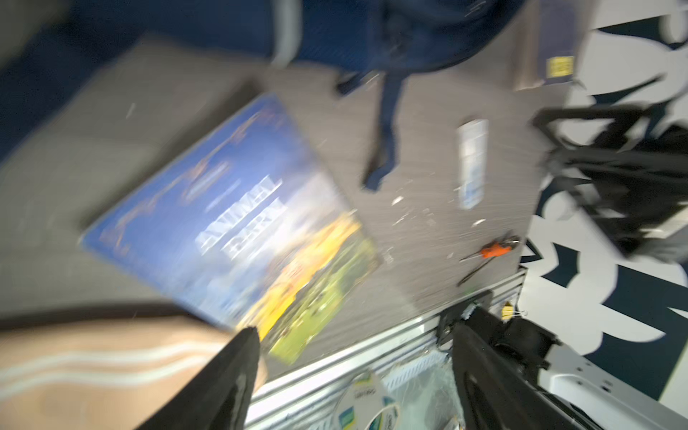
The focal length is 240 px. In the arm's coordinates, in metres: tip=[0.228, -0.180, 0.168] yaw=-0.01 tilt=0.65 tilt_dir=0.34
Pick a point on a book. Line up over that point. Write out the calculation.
Book: pixel (238, 223)
Spot straight below the gripper: (250, 234)
Error right in the picture ≈ -0.008 m
Error up in the picture ≈ 0.011 m
Picture right, in the arm's axes = (cos(yaw), sin(yaw)) = (cos(-0.01), sin(-0.01)) = (1.000, -0.010)
Picture up, in the arm's axes = (-sin(yaw), cos(yaw)) = (0.010, 1.000)
Move = error right · picture right + error up · picture up = -0.008 · (1.000, -0.010) + 0.011 · (0.010, 1.000) = (-0.008, 0.011) m
Target = tip + move = (0.228, -0.180) + (-0.008, 0.011) = (0.220, -0.169) m
Length of the move = √((-0.008)² + 0.011²) = 0.014 m
Lined up already (within 0.02 m)? 0.014 < 0.02, so yes
